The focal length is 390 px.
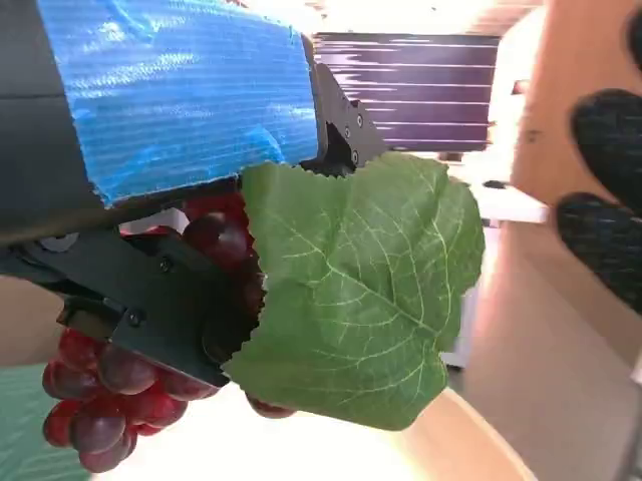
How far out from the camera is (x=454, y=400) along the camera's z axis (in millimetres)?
281

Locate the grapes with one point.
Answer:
[131, 385]

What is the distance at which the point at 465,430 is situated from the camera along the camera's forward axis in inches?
10.56
